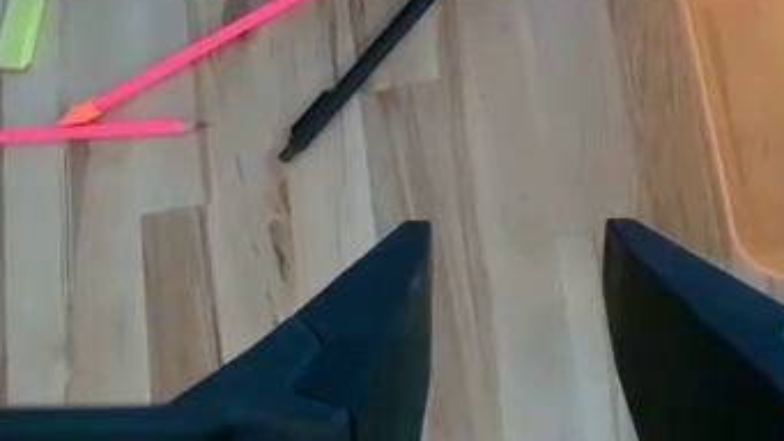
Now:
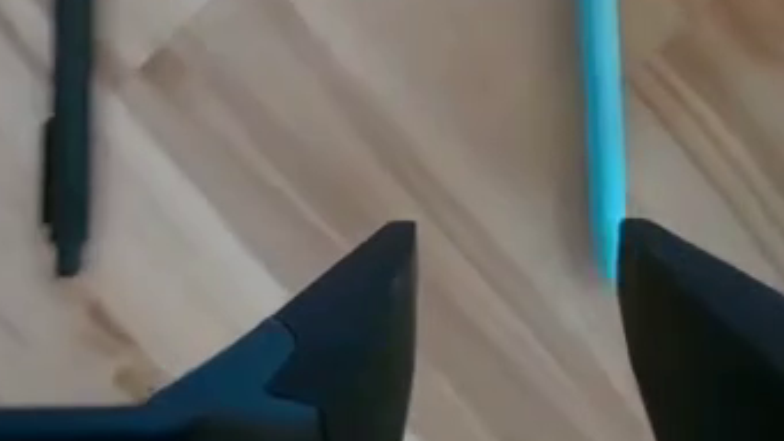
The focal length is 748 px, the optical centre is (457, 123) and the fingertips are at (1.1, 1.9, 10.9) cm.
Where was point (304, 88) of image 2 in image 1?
[444, 143]
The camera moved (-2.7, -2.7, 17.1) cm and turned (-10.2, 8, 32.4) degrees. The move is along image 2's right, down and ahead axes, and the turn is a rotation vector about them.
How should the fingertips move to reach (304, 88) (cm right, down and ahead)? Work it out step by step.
In image 1: (444, 143)
Lens distortion: small
Without the rotation = (444, 143) rotated by (10.2, -8, -32.4) degrees = (319, 49)
Disparity in y = 49 - 88 = -39 px
Pixels from centre = 49 - 123 = -74 px
Depth = (focal length × move down - pixels from centre × move ahead) / disparity = (748 × (-2.7) - (-74) × 17.1) / (-39) = (-2019.6 - (-1265.4)) / (-39) = -754.2 / (-39) = 19.3 cm
Right of the camera = (x - centre x) × depth / focal length = (304 - 457) × 19.3 / 748 = -3.9 cm
Down from the camera = (y - centre y) × depth / focal length = (88 - 123) × 19.3 / 748 = -0.9 cm
Offset = (right, down, depth) - fingertips = (-3.9, -0.9, 19.3) - (1.1, 1.9, 10.9) = (-5.0, -2.8, 8.4) cm
Between the fingers? no
